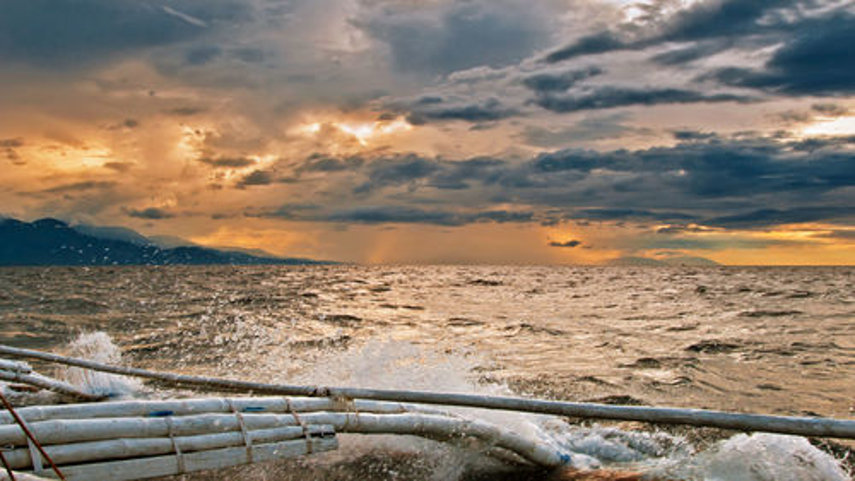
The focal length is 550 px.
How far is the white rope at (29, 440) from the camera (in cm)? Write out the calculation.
Edges: (14, 410), (40, 470)
Real span: about 39.7 cm
Span in the image = sqrt((40 - 14)^2 + (470 - 410)^2) = 65 px
Distance = focal length * real span / span in the image = 550 * 39.7 / 65 = 335.9 cm
